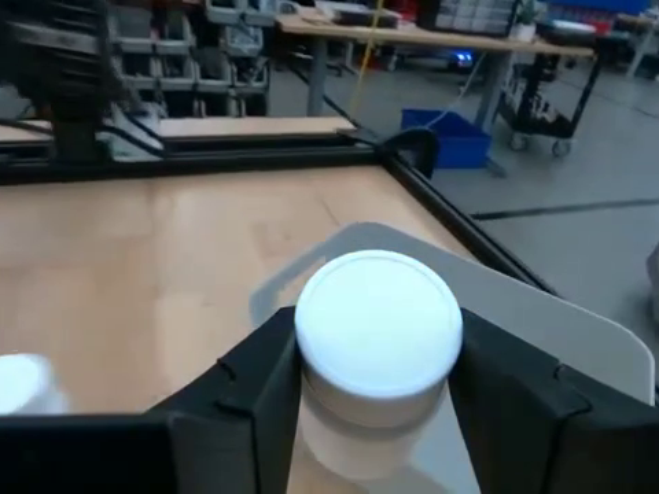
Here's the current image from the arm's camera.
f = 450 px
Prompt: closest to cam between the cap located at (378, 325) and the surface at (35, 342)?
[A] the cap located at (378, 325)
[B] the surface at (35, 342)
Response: A

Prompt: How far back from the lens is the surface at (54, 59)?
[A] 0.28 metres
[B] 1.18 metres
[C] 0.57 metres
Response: A

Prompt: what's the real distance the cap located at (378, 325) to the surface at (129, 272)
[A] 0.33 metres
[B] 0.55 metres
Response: A

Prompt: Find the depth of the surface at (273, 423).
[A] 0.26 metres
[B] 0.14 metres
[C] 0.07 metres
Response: C

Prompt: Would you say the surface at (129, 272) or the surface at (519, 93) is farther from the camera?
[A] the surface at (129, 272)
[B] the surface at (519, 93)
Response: B

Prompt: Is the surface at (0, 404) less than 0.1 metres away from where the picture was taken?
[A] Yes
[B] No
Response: B

